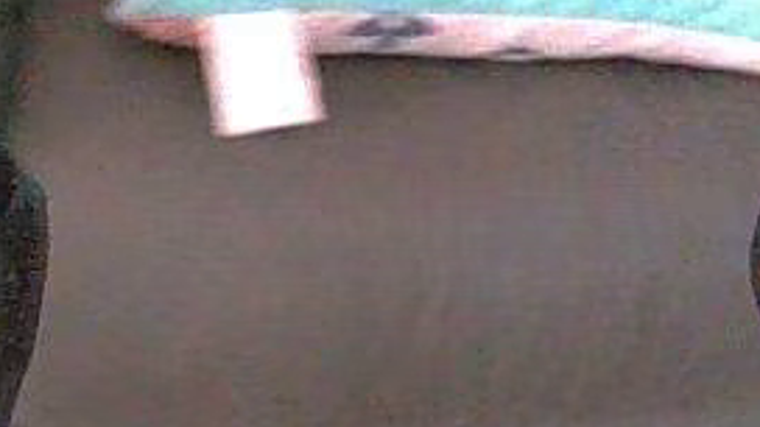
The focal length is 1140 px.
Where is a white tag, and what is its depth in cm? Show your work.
Location: (261, 82)
Opposite edges: (250, 16), (270, 129)
Size in the image = sqrt((270 - 250)^2 + (129 - 16)^2) = 115 px
Physical size: about 5.7 cm
Depth = focal length * physical size / size in the image = 1140 * 5.7 / 115 = 56.5 cm
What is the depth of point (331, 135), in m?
0.569
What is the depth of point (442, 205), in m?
0.561
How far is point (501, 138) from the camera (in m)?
0.582
